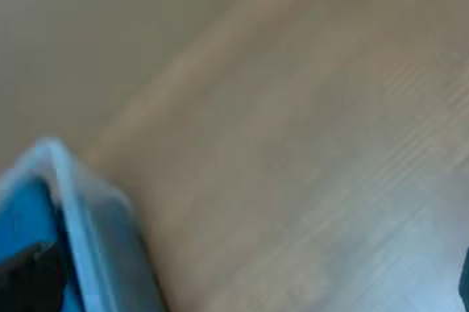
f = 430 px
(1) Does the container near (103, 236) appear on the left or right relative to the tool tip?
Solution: Left.
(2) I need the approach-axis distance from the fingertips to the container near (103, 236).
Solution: Approximately 270 millimeters.
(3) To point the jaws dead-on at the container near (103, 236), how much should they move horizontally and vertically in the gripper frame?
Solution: 166 millimeters to the left, 229 millimeters down.
